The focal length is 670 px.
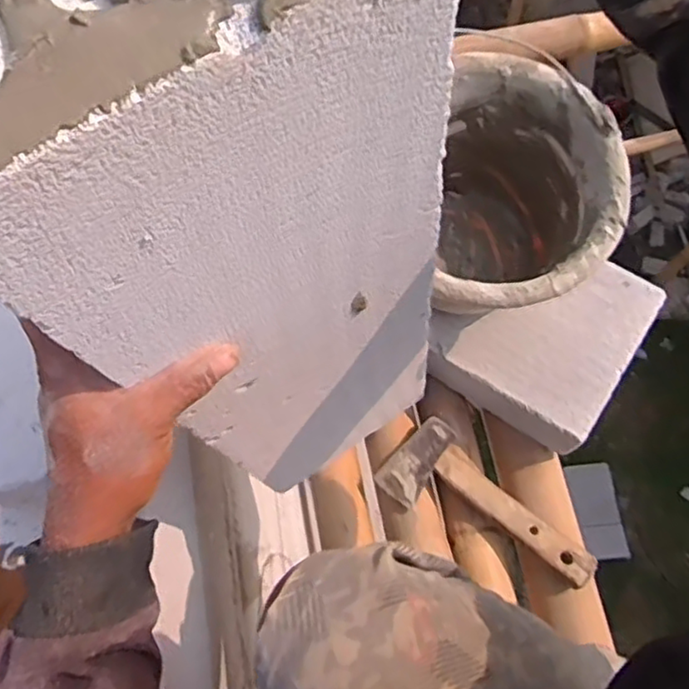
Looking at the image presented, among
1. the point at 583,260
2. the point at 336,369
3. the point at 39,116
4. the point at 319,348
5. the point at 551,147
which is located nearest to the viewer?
the point at 39,116

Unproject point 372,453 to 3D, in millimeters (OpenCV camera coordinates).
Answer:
(33, 129, 789)

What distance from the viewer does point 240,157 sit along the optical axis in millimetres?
246

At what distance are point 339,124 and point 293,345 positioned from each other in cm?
18.9

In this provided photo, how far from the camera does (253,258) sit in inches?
12.15

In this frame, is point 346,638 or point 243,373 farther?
point 243,373

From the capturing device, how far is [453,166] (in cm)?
74.9

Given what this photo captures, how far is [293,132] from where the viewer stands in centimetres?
25.1

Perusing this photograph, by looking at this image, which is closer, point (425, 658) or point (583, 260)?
point (425, 658)

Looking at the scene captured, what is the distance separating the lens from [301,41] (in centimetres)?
21.5

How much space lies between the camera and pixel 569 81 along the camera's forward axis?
619 millimetres

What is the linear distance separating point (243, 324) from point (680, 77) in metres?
0.259

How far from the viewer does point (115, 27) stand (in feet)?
0.639

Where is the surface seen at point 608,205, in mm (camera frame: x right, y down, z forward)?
(233, -123, 588)

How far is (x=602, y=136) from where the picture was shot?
60.9 cm

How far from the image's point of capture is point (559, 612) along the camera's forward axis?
2.334 ft

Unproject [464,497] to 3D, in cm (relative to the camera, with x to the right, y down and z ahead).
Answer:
(13.2, 16.7, 73.0)

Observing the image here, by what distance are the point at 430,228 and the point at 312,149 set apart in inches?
5.60

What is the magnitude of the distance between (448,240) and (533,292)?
0.210m

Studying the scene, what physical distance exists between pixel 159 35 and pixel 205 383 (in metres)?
0.188

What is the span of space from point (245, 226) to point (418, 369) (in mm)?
408

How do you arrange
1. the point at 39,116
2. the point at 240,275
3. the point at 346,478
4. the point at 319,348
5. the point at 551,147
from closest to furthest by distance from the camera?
1. the point at 39,116
2. the point at 240,275
3. the point at 319,348
4. the point at 551,147
5. the point at 346,478

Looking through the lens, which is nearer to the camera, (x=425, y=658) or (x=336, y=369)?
(x=425, y=658)
